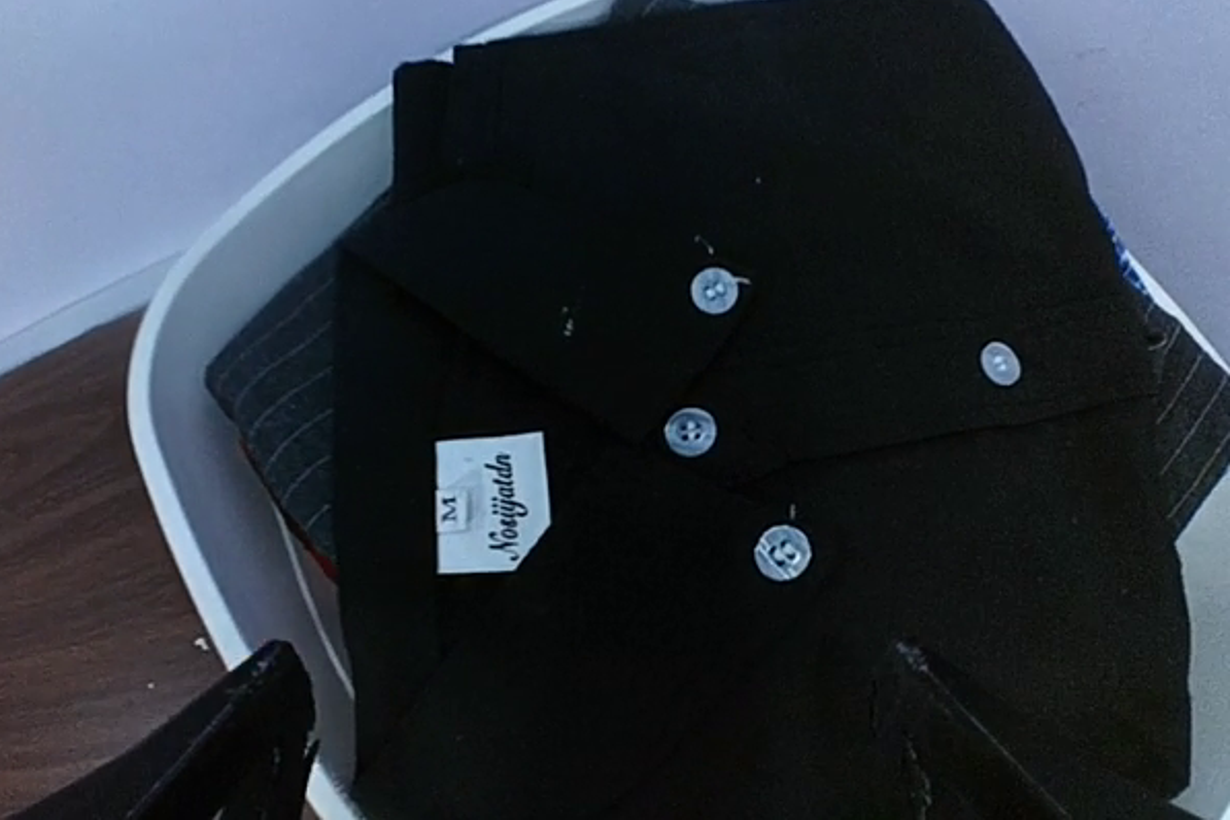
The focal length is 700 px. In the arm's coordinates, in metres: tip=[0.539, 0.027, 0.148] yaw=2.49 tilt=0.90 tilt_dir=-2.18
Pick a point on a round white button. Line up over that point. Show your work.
Round white button: pixel (691, 429)
Where the gripper would land: (605, 685)
Gap right in the image ≈ 0.020 m
Gap up in the image ≈ 0.054 m
Image right, in the arm's axes = (cos(yaw), sin(yaw)) = (cos(2.49), sin(2.49)) = (-0.795, 0.606)
Image up, in the arm's axes = (-sin(yaw), cos(yaw)) = (-0.606, -0.795)
Move = gap right × image right + gap up × image up = 0.020 × (-0.795, 0.606) + 0.054 × (-0.606, -0.795) = (-0.049, -0.031) m
Goal = tip + move = (0.539, 0.027) + (-0.049, -0.031) = (0.490, -0.004) m
Distance to move = √((-0.049)² + (-0.031)²) = 0.058 m
Lined up to begin with (within 0.02 m)? 0.058 ≥ 0.02, so no
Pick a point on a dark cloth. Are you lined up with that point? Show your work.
Dark cloth: pixel (862, 151)
Where the gripper would land: (605, 685)
Gap right in the image ≈ 0.075 m
Gap up in the image ≈ 0.128 m
Image right, in the arm's axes = (cos(yaw), sin(yaw)) = (cos(2.49), sin(2.49)) = (-0.795, 0.606)
Image up, in the arm's axes = (-sin(yaw), cos(yaw)) = (-0.606, -0.795)
Move = gap right × image right + gap up × image up = 0.075 × (-0.795, 0.606) + 0.128 × (-0.606, -0.795) = (-0.137, -0.056) m
Goal = tip + move = (0.539, 0.027) + (-0.137, -0.056) = (0.402, -0.029) m
Distance to move = √((-0.137)² + (-0.056)²) = 0.148 m
Lined up (within 0.02 m)? 0.148 ≥ 0.02, so no
